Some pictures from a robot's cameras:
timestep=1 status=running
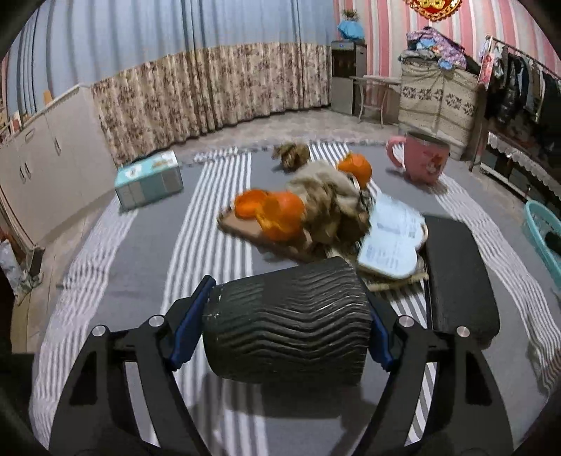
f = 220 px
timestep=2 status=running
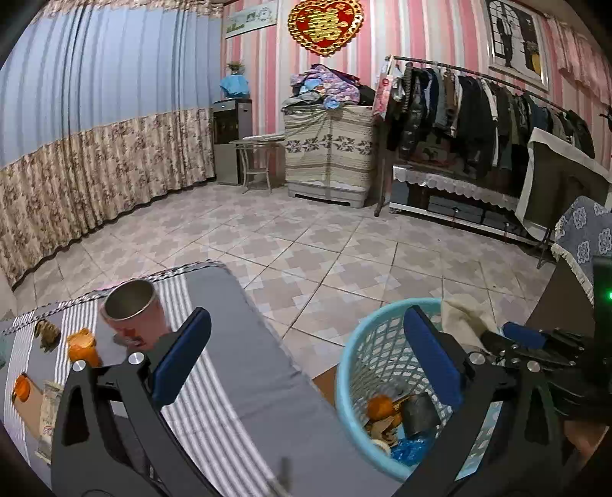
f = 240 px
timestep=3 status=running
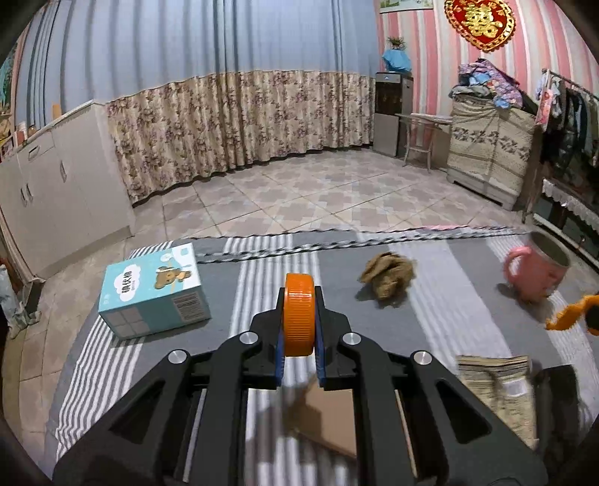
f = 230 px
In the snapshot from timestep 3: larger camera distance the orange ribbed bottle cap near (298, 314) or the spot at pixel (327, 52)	the spot at pixel (327, 52)
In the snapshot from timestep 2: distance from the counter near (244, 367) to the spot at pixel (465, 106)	1886 mm
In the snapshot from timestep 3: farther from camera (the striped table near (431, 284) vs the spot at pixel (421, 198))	the spot at pixel (421, 198)
